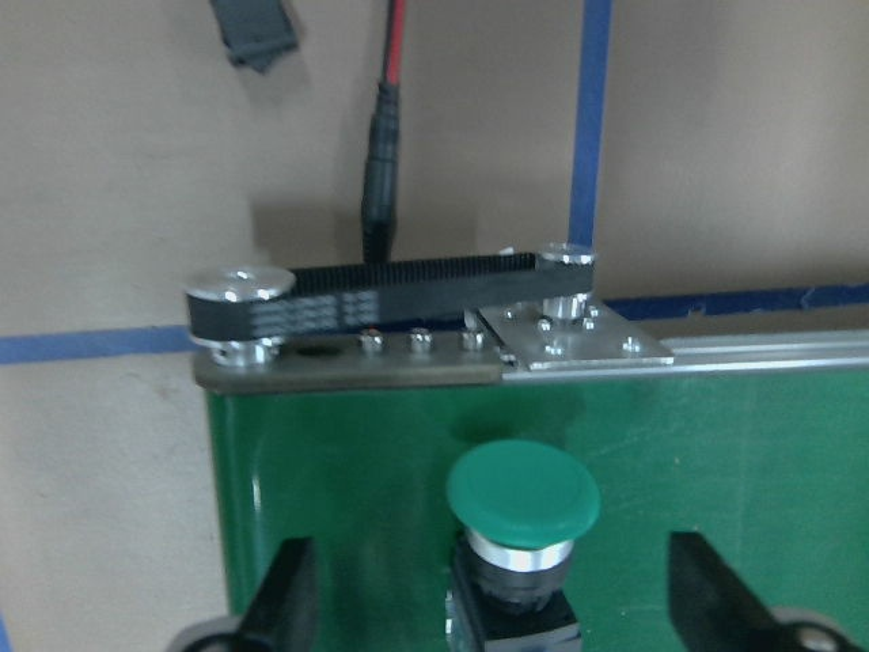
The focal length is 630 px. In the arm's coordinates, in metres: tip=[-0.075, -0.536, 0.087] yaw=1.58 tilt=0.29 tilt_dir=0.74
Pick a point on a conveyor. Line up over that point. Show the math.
Conveyor: pixel (340, 477)
Where the gripper would land: (487, 554)
Error right in the image ≈ -0.035 m
Error up in the image ≈ 0.011 m
Image right, in the arm's axes = (cos(yaw), sin(yaw)) = (cos(1.58), sin(1.58)) = (-0.009, 1.000)
Image up, in the arm's axes = (-sin(yaw), cos(yaw)) = (-1.000, -0.009)
Move = error right × image right + error up × image up = -0.035 × (-0.009, 1.000) + 0.011 × (-1.000, -0.009) = (-0.011, -0.035) m
Goal = tip + move = (-0.075, -0.536) + (-0.011, -0.035) = (-0.086, -0.571) m
Length of the move = √((-0.011)² + (-0.035)²) = 0.037 m
Lined up before the move (within 0.02 m)? 0.037 ≥ 0.02, so no
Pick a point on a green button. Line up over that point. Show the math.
Green button: pixel (523, 497)
Where the gripper would land: (487, 554)
Error right in the image ≈ 0.010 m
Error up in the image ≈ 0.013 m
Image right, in the arm's axes = (cos(yaw), sin(yaw)) = (cos(1.58), sin(1.58)) = (-0.009, 1.000)
Image up, in the arm's axes = (-sin(yaw), cos(yaw)) = (-1.000, -0.009)
Move = error right × image right + error up × image up = 0.010 × (-0.009, 1.000) + 0.013 × (-1.000, -0.009) = (-0.013, 0.010) m
Goal = tip + move = (-0.075, -0.536) + (-0.013, 0.010) = (-0.088, -0.526) m
Length of the move = √((-0.013)² + 0.010²) = 0.016 m
Lined up before the move (within 0.02 m)? 0.016 < 0.02, so yes
